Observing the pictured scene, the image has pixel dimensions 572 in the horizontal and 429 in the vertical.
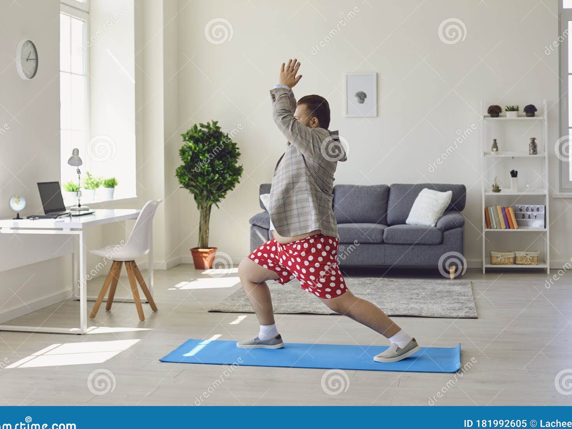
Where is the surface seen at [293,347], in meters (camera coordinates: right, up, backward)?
(0.04, -0.75, -3.72)

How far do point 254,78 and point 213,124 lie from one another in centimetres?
78

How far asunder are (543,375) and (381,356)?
0.78m

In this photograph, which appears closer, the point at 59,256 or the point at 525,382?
the point at 525,382

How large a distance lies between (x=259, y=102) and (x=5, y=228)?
11.6ft

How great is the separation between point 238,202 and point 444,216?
2.24 metres

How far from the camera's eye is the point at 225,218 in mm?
7222

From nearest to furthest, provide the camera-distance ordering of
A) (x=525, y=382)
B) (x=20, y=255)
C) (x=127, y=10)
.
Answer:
(x=525, y=382)
(x=20, y=255)
(x=127, y=10)

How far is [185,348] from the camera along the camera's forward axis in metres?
3.70

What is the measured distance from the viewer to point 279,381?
3.11m

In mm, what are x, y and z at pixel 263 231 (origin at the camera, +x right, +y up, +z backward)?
(-226, -171, -6505)

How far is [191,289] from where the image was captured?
221 inches

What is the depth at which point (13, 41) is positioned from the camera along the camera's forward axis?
4416 mm

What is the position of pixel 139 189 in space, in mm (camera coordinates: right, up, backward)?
(-1487, 252, -6716)

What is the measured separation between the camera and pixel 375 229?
20.2 ft

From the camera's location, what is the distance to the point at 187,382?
122 inches

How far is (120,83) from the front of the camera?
21.3 ft

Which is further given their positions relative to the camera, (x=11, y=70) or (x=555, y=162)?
(x=555, y=162)

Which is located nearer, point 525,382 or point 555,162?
point 525,382

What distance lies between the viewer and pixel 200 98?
7.23 m

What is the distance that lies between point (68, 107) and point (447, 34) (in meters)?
3.81

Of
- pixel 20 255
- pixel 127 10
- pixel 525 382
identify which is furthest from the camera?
pixel 127 10

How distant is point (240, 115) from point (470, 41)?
249 cm
